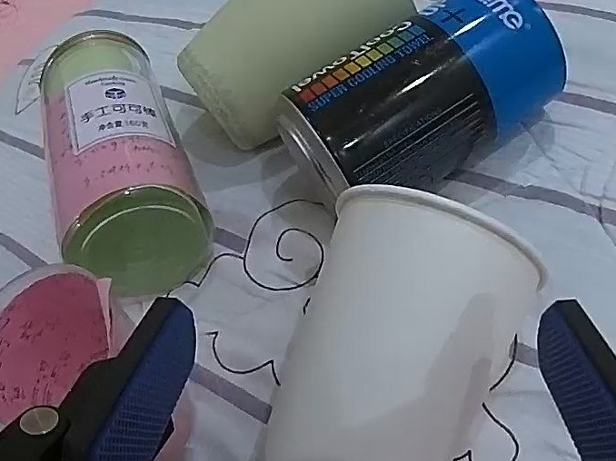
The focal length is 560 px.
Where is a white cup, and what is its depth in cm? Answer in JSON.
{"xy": [426, 289], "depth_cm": 14.4}
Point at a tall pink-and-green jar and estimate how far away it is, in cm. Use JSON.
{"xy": [134, 220], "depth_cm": 20.0}
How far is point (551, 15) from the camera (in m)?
0.295
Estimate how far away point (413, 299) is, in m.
0.144
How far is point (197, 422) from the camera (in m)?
0.191
